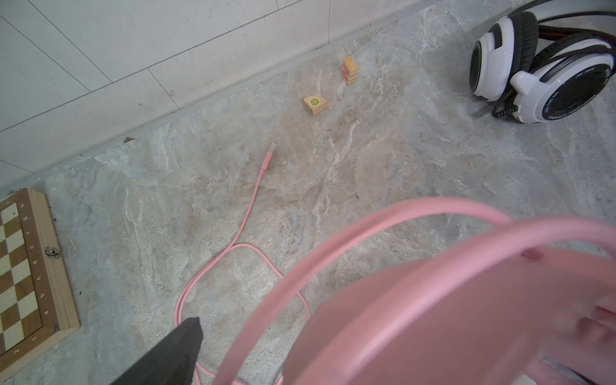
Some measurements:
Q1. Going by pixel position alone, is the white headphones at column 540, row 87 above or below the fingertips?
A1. above

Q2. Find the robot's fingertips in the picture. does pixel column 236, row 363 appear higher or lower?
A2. lower

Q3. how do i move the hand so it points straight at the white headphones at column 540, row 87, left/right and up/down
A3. right by 31.8 centimetres, up by 9.0 centimetres

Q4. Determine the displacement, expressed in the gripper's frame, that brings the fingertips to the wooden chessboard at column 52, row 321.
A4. left by 33.1 centimetres, down by 17.5 centimetres, forward by 13.7 centimetres

